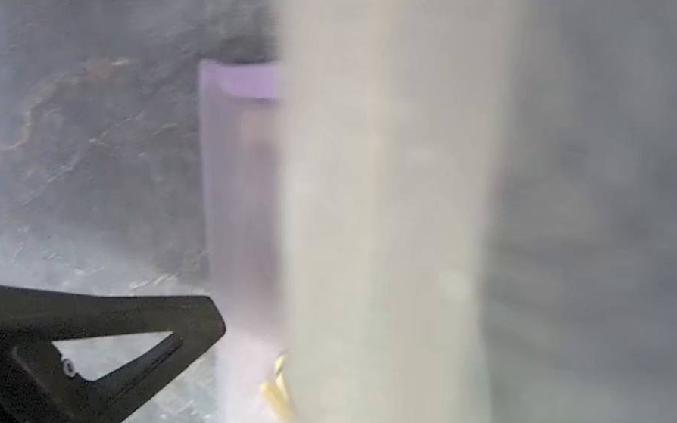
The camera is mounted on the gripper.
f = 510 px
Can you estimate how far the spot at pixel (78,238) is from the spot at pixel (73,172) (cm)? Roughly is fine. Number only.
3
Can you estimate how far the spot at pixel (160,19) is from the spot at pixel (10,362) (cm)? Roughly is fine. Number only.
13
Can you estimate how far the spot at pixel (58,318) is from the spot at pixel (207,169) (cm)? Roughly is fine. Number only.
8
Check if the spot at pixel (78,238) is closer to camera than the spot at pixel (199,137).
no
What's the camera depth reading for the spot at pixel (160,19) (cm)? Roughly is fine. Number only.
20
which one is more distant the spot at pixel (207,169) or the spot at pixel (10,362)
spot at pixel (207,169)
I'd like the distance from the camera to the spot at pixel (73,172). Answer in cm. Roughly is fine. Number only.
26
What distance is the spot at pixel (58,318) from the camera at (cm)? Roughly is fine. Number only.
14
